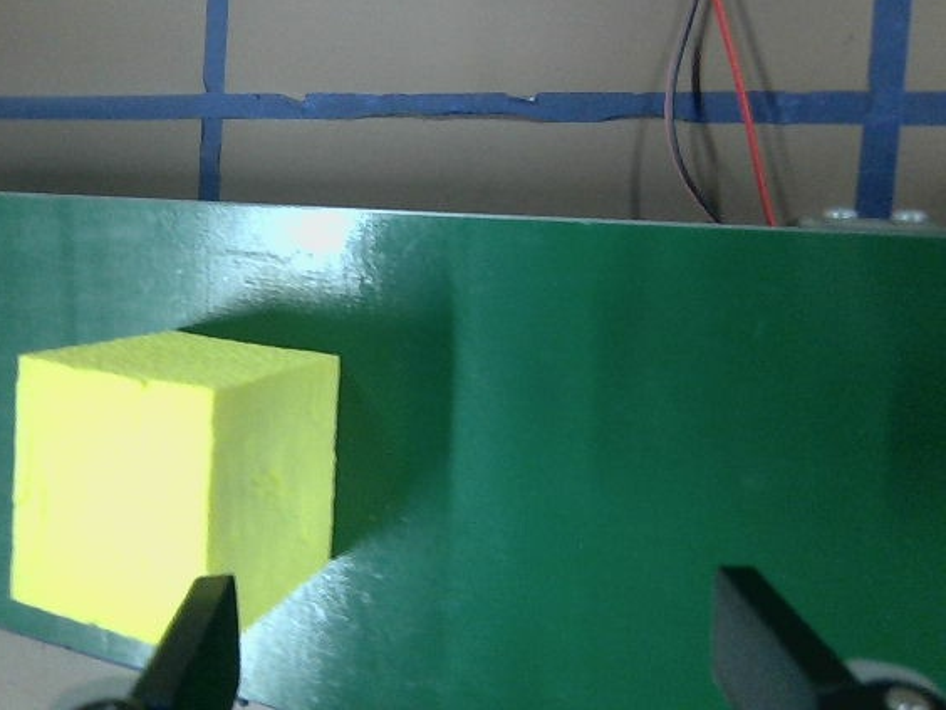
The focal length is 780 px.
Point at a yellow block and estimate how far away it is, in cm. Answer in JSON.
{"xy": [176, 450], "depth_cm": 17.5}
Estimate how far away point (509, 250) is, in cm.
20.5
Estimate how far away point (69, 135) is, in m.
0.336
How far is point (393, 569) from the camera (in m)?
0.220
